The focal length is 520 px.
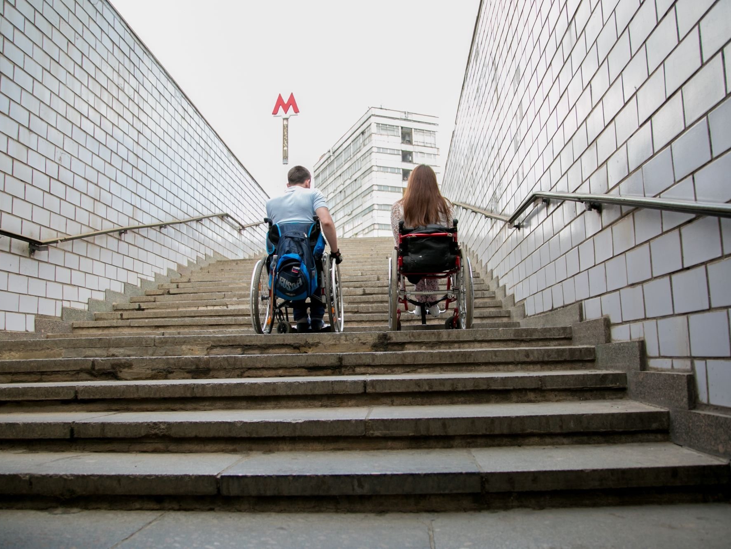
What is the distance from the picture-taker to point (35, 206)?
4.44 meters

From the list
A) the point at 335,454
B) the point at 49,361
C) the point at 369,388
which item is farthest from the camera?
the point at 49,361

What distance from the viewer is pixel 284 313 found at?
395 centimetres

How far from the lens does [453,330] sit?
308cm

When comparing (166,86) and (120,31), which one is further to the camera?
(166,86)

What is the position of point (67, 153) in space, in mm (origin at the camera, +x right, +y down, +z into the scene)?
(-2848, -1155, 4973)

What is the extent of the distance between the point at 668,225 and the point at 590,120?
1.01 m

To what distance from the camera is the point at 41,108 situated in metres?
4.64

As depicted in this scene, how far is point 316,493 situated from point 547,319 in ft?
7.46

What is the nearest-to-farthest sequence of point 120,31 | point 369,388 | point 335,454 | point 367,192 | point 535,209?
point 335,454, point 369,388, point 535,209, point 120,31, point 367,192

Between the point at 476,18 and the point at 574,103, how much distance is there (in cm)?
342

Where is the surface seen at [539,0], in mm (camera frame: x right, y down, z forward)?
(1207, -1903, 3572)

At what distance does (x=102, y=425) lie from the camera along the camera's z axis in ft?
7.09

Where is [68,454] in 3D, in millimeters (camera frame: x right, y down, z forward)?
(-1206, 730, 2112)

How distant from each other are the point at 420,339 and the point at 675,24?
190 cm

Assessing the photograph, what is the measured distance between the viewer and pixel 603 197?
89.8 inches

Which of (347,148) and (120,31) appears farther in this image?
(347,148)

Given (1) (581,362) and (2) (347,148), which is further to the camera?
(2) (347,148)

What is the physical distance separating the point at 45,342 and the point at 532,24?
13.0 feet

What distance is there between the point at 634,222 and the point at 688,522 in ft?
4.09

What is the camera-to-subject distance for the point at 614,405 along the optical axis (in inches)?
84.6

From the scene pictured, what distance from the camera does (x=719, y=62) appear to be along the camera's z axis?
5.48 feet

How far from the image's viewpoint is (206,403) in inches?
94.9
